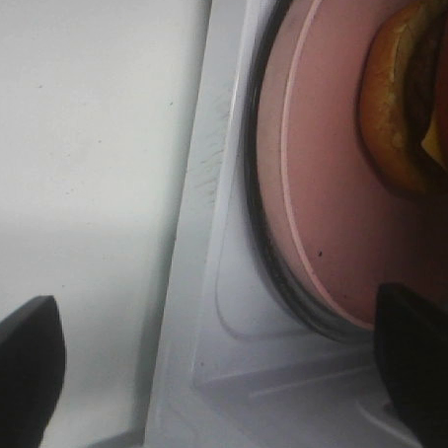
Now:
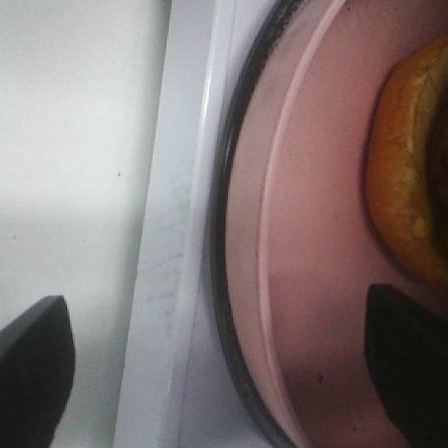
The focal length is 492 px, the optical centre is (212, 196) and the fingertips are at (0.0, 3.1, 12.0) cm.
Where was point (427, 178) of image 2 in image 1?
[404, 100]
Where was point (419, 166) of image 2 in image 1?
[398, 92]
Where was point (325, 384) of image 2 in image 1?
[323, 258]
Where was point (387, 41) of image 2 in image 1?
[379, 2]
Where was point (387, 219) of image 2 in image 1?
[373, 133]
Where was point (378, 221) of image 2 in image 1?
[367, 137]
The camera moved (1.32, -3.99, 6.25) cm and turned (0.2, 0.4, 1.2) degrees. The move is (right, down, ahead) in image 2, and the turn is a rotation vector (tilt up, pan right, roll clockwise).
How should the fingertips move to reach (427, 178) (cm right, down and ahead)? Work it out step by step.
In image 1: (404, 100)
Lens distortion: small
Without the rotation = (404, 100) rotated by (-0.2, -0.4, -1.2) degrees = (398, 98)
Parallax in y = 98 - 178 = -80 px
Pixels from centre = 98 - 196 = -98 px
Depth = (focal length * move down - pixels from centre * move ahead) / parallax = (492 * (-3.99) - (-98) * 6.25) / (-80) = (-1963.08 - (-612.5)) / (-80) = -1350.58 / (-80) = 16.9 cm
Right of the camera = (x - centre x) * depth / focal length = (427 - 212) * 16.9 / 492 = 7.4 cm
Down from the camera = (y - centre y) * depth / focal length = (178 - 196) * 16.9 / 492 = -0.6 cm
Offset = (right, down, depth) - fingertips = (7.4, -0.6, 16.9) - (0.0, 3.1, 12.0) = (7.4, -3.7, 4.9) cm
Between the fingers? no
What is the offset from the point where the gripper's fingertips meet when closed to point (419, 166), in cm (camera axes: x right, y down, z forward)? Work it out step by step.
In image 1: (398, 92)
Lens distortion: small
Without the rotation = (398, 92) rotated by (-0.2, -0.4, -1.2) degrees = (392, 90)
Parallax in y = 90 - 166 = -76 px
Pixels from centre = 90 - 196 = -106 px
Depth = (focal length * move down - pixels from centre * move ahead) / parallax = (492 * (-3.99) - (-106) * 6.25) / (-76) = (-1963.08 - (-662.5)) / (-76) = -1300.58 / (-76) = 17.1 cm
Right of the camera = (x - centre x) * depth / focal length = (419 - 212) * 17.1 / 492 = 7.2 cm
Down from the camera = (y - centre y) * depth / focal length = (166 - 196) * 17.1 / 492 = -1.0 cm
Offset = (right, down, depth) - fingertips = (7.2, -1.0, 17.1) - (0.0, 3.1, 12.0) = (7.2, -4.1, 5.1) cm
Between the fingers? no
